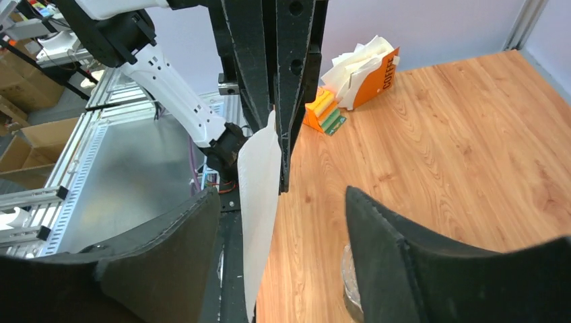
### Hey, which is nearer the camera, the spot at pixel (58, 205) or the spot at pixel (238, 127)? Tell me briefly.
The spot at pixel (238, 127) sits closer.

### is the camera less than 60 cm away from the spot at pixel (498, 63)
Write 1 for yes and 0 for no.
0

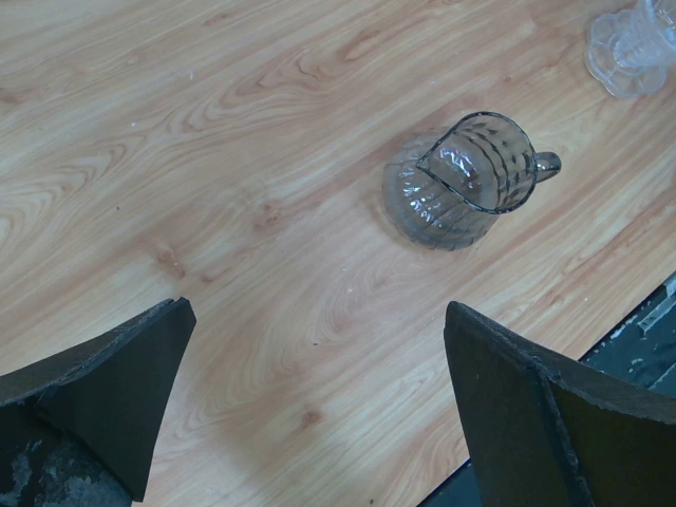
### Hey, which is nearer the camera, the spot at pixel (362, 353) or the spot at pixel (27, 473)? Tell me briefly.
The spot at pixel (27, 473) sits closer.

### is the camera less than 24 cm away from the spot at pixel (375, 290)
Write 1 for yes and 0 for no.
0

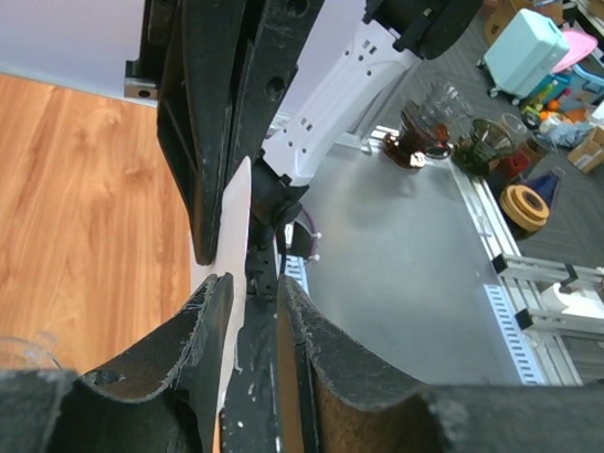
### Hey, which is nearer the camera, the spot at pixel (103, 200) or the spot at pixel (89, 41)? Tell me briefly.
The spot at pixel (103, 200) sits closer.

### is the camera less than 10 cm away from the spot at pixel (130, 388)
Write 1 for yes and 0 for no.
1

